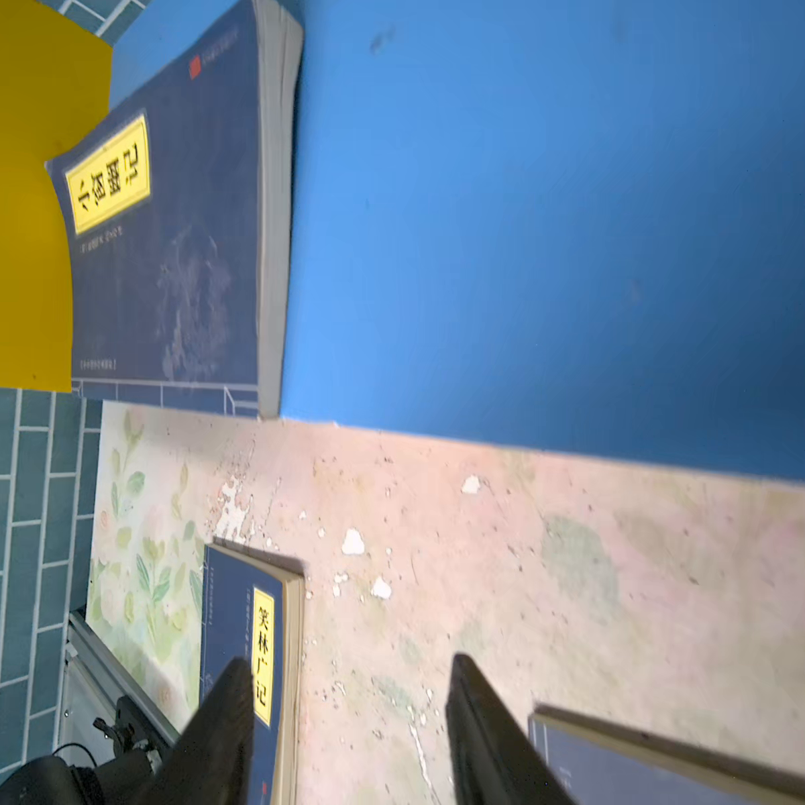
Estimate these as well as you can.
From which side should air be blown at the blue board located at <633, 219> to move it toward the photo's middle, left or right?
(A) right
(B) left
A
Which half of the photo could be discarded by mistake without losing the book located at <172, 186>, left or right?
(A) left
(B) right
B
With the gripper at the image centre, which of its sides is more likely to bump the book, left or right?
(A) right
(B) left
B
